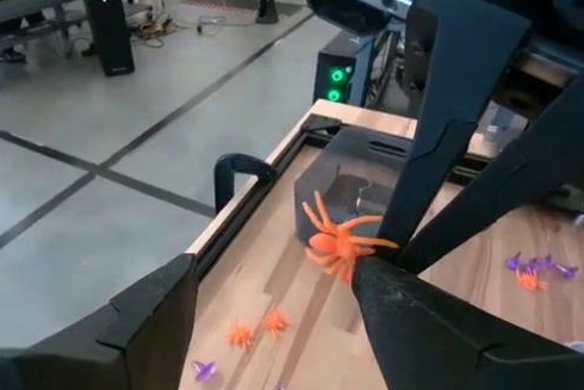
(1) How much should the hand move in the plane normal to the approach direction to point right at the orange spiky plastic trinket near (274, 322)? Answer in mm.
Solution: 19 millimeters to the right, 207 millimeters down
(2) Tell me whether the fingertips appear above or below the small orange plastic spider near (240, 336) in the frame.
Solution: above
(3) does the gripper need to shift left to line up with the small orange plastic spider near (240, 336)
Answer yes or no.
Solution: yes
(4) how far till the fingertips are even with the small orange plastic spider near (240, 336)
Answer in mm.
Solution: 241 millimeters
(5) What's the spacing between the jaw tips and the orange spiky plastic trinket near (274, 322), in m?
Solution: 0.330 meters
